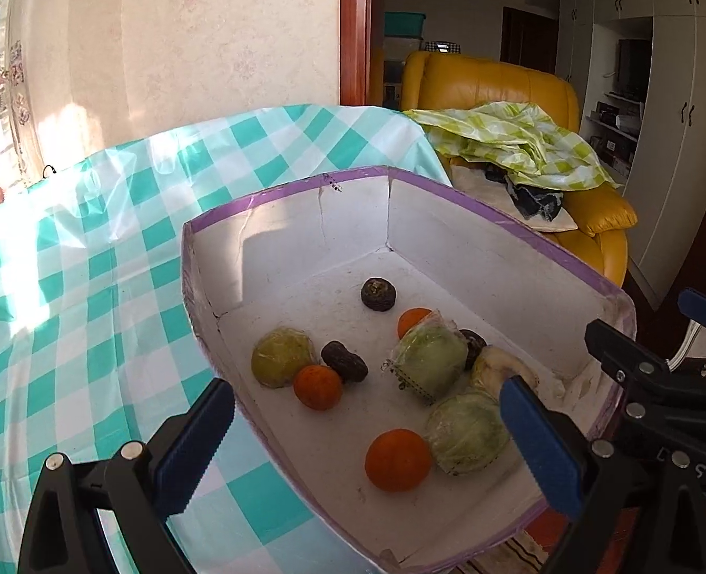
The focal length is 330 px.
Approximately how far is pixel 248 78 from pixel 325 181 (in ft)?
2.103

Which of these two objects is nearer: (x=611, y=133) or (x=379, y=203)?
(x=379, y=203)

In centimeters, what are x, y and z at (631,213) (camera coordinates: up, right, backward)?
(24.1, 89.2, -74.1)

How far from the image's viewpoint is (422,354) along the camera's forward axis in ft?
0.779

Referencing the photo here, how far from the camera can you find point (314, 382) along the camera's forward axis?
0.234 meters

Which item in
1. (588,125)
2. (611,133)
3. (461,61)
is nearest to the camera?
(461,61)

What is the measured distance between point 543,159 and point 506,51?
3985 mm

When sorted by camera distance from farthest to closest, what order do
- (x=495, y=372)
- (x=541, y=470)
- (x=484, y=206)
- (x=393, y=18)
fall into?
1. (x=393, y=18)
2. (x=484, y=206)
3. (x=495, y=372)
4. (x=541, y=470)

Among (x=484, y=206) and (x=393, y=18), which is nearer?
(x=484, y=206)

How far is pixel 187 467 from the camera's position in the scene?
0.232ft

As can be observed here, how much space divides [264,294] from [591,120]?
10.458 ft

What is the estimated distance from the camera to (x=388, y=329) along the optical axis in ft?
1.048

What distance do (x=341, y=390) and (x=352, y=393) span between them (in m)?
0.024

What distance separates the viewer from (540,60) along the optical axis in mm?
2880

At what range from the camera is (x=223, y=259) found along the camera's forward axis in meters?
0.306

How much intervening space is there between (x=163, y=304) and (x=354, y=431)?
0.278 meters

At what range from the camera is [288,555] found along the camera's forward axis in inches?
6.26

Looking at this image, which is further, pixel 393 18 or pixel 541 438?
pixel 393 18

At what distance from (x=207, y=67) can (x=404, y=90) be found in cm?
87.8

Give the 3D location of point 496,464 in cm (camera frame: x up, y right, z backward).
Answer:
(-13.6, 10.9, -20.5)

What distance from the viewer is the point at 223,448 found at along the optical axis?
221 mm

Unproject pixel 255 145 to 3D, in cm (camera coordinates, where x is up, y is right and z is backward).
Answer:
(26.1, -18.3, -54.5)

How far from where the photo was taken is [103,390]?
0.818 feet
